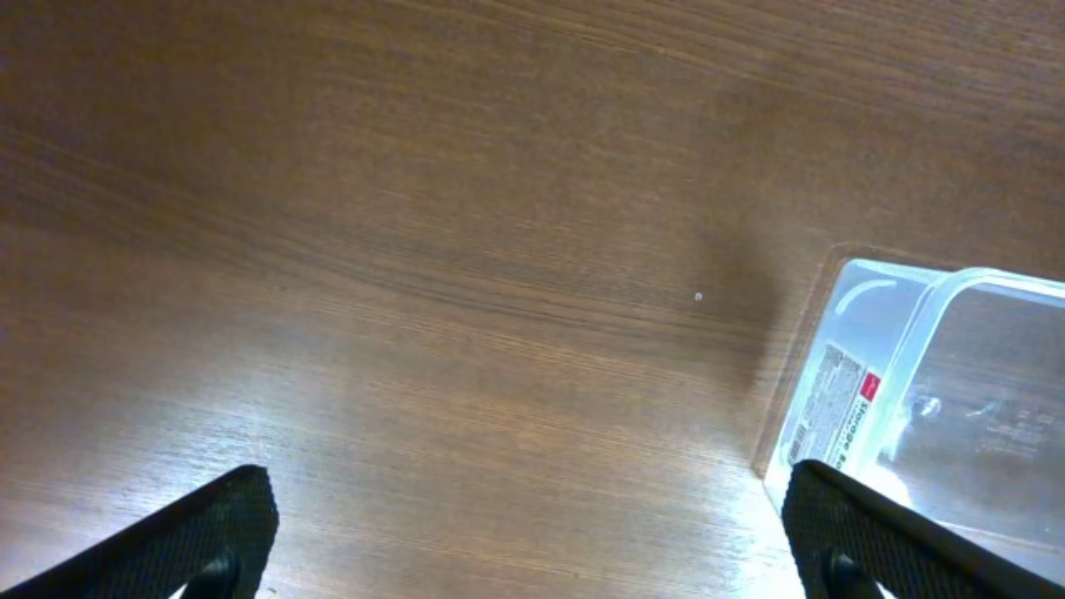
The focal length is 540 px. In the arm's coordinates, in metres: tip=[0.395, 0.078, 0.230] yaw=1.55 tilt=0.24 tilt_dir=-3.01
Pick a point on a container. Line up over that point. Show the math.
Container: at (922, 396)
Where the gripper would land: (548, 271)
Gap right in the picture ~ 0.241 m
Gap up in the picture ~ -0.078 m
Picture right, in the arm's axes = (cos(yaw), sin(yaw)) = (cos(1.55), sin(1.55)) = (0.021, 1.000)
Picture up, in the arm's axes = (-sin(yaw), cos(yaw)) = (-1.000, 0.021)
Move = gap right * picture right + gap up * picture up = 0.241 * (0.021, 1.000) + (-0.078) * (-1.000, 0.021) = (0.083, 0.239) m
Goal = tip + move = (0.395, 0.078) + (0.083, 0.239) = (0.478, 0.317) m
Length of the move = sqrt(0.083**2 + 0.239**2) = 0.253 m
Lined up to begin with (within 0.02 m)? 0.253 >= 0.02, so no
